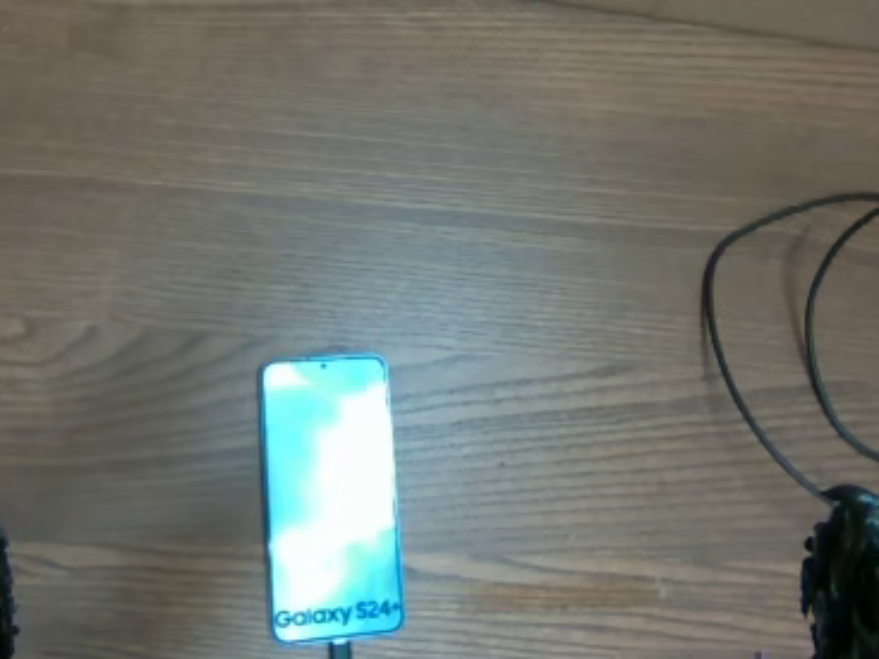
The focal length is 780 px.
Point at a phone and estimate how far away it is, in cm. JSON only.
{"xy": [324, 394], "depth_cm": 46.4}
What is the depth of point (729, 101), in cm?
56.8
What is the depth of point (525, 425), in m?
0.489
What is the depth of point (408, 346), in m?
0.488
